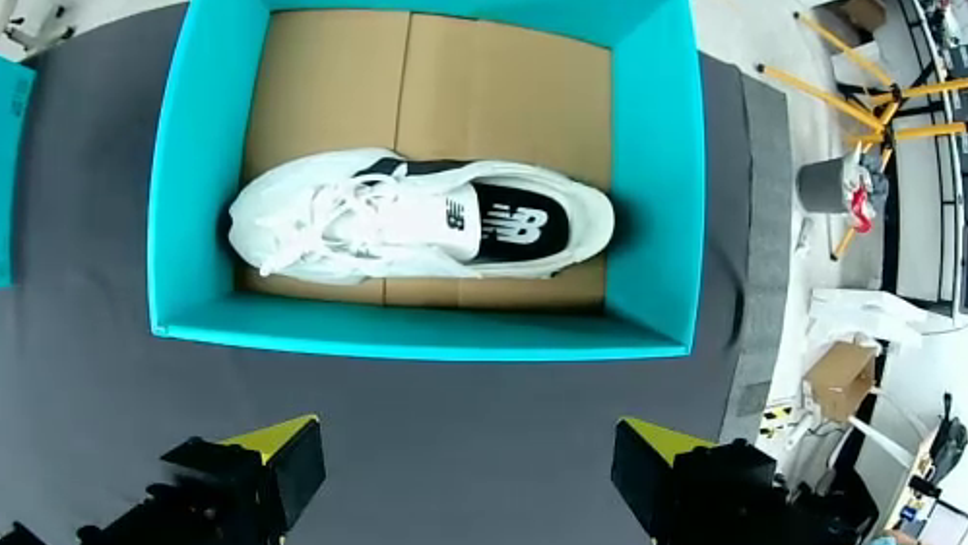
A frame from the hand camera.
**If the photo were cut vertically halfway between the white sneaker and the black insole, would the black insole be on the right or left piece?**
Right

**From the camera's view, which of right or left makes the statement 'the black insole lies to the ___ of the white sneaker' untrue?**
Left

